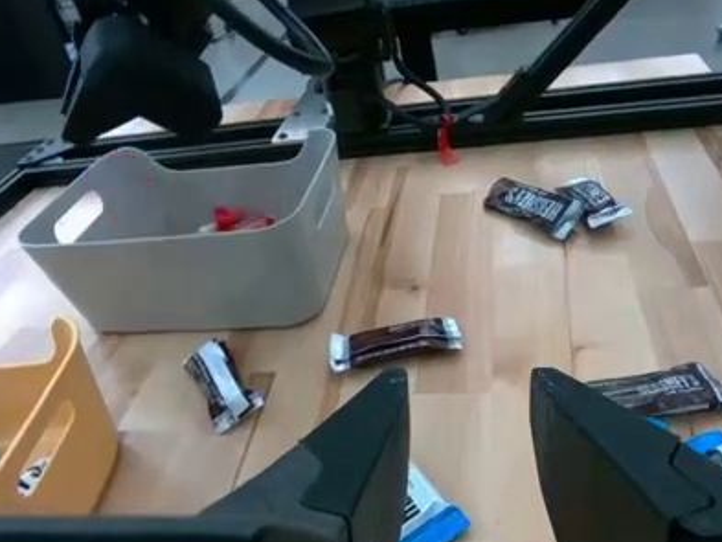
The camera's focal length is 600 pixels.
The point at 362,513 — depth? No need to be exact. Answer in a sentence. The range from the camera to the point at 362,513 is 6 cm.
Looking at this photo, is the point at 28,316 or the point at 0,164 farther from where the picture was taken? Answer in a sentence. As for the point at 28,316 and the point at 0,164, the farther away is the point at 0,164.
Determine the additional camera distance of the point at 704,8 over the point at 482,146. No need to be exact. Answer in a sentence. The additional distance from the camera to the point at 704,8, beyond the point at 482,146, is 221 cm.
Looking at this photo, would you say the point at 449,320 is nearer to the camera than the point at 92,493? no
